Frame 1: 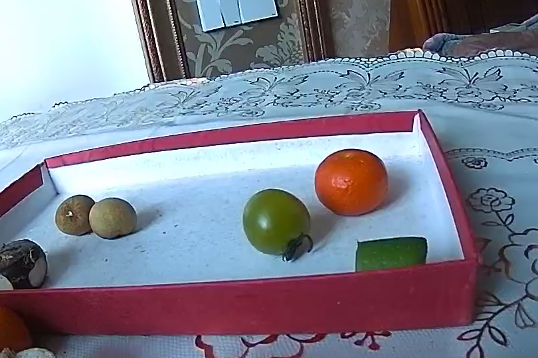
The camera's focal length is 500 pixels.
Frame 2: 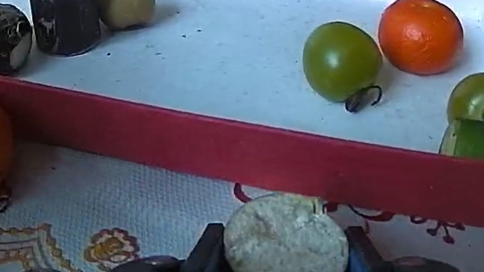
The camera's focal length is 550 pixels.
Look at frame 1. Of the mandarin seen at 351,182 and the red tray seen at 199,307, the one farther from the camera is the mandarin.
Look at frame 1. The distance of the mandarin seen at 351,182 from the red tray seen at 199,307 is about 11.5 cm.
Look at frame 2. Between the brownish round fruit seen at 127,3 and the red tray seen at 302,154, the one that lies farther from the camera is the brownish round fruit.
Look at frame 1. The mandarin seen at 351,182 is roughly 4.2 cm across.
